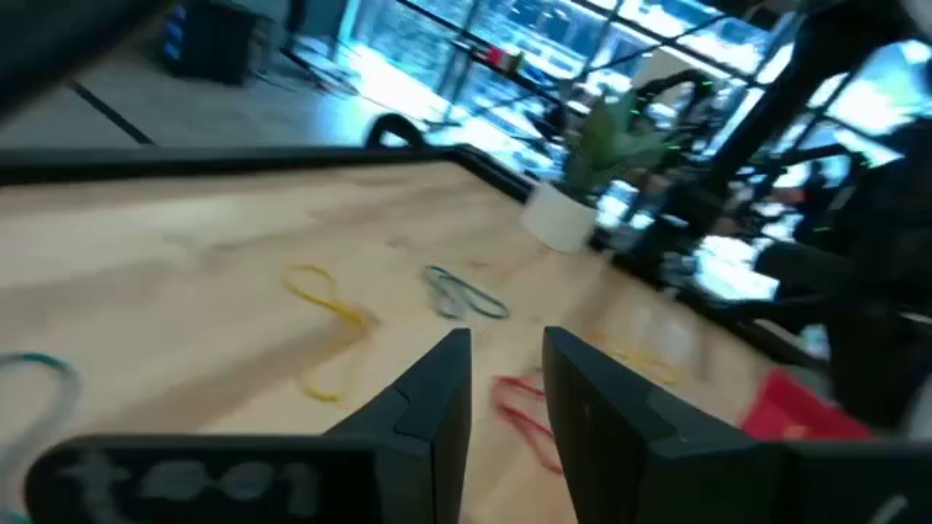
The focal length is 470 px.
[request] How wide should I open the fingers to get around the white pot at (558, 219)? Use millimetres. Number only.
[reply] 71
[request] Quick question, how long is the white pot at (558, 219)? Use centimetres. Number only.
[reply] 9.9
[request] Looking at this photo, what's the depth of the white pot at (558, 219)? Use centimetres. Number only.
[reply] 65.1
